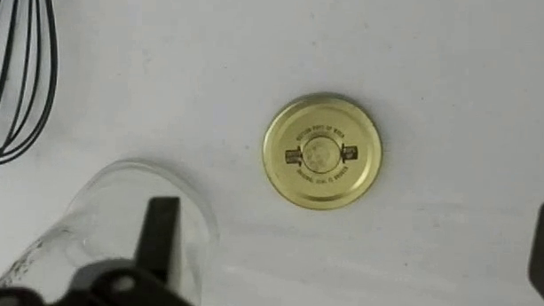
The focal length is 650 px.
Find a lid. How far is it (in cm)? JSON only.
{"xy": [321, 153], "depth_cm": 36.6}
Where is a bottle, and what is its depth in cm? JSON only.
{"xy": [108, 209], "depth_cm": 36.1}
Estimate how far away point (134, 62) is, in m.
0.369
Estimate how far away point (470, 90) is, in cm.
36.0
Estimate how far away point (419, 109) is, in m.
0.365
